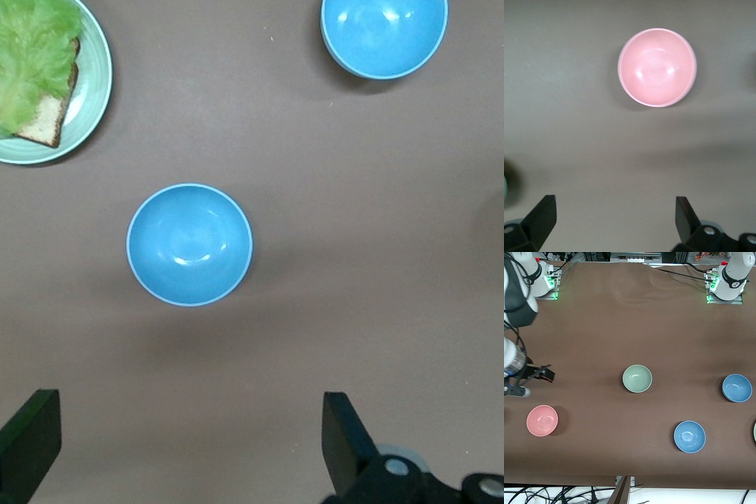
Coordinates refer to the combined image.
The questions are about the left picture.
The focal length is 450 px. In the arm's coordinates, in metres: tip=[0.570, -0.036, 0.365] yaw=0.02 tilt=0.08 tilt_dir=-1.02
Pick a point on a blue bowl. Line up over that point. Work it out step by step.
Blue bowl: pixel (189, 246)
Spot straight below the gripper: (200, 240)
Gap right in the image ≈ -0.012 m
Gap up in the image ≈ -0.007 m
Image right, in the arm's axes = (cos(yaw), sin(yaw)) = (cos(0.02), sin(0.02)) = (1.000, 0.020)
Image up, in the arm's axes = (-sin(yaw), cos(yaw)) = (-0.020, 1.000)
Move = gap right · image right + gap up · image up = -0.012 · (1.000, 0.020) + (-0.007) · (-0.020, 1.000) = (-0.012, -0.007) m
Goal = tip + move = (0.570, -0.036) + (-0.012, -0.007) = (0.558, -0.043) m
Length of the move = √((-0.012)² + (-0.007)²) = 0.014 m
Lined up already (within 0.02 m)? 0.014 < 0.02, so yes
